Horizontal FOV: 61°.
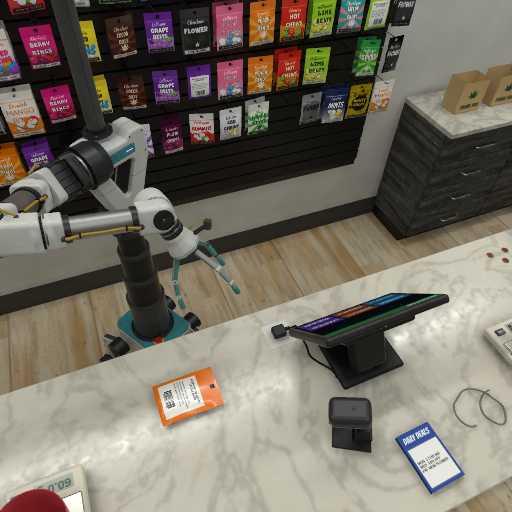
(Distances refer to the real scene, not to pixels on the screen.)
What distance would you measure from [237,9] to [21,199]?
3.842 feet

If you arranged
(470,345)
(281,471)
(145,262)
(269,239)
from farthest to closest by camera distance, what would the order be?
(269,239), (145,262), (470,345), (281,471)

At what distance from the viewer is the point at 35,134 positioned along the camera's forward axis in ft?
6.123

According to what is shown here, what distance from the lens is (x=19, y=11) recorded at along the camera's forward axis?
141.4 cm

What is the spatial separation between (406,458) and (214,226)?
1.880 m

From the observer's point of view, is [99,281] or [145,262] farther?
[99,281]

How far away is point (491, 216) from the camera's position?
3.255 meters

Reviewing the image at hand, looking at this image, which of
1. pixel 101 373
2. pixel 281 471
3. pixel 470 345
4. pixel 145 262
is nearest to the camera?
pixel 281 471

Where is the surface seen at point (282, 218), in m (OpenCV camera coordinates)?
(0.177, -0.250, 2.916)

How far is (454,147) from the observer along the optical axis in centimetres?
244.4

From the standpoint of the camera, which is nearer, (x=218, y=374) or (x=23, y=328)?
(x=218, y=374)

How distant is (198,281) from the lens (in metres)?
2.749

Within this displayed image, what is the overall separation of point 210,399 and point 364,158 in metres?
2.107

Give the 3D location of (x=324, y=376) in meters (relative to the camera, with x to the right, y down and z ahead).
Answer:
(0.192, 0.338, 1.226)

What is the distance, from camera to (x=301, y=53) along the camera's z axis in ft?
6.859

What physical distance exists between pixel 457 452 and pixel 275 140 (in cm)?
176.9

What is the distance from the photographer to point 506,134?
2.549 metres

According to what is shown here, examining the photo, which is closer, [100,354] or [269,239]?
[100,354]

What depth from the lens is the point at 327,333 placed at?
1.058 meters

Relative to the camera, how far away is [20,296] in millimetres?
2486

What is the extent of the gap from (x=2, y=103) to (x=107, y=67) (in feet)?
1.409

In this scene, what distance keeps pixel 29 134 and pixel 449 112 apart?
2.155 m

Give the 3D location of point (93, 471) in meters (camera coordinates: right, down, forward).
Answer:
(-0.387, 0.513, 1.041)
